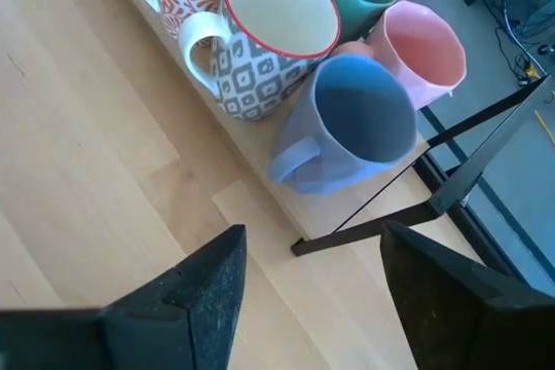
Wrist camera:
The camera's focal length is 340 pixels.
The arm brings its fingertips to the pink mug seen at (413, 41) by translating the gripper 0.110 m to the right, 0.073 m up and 0.244 m forward.
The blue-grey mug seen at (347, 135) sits 0.197 m from the gripper's fingertips.
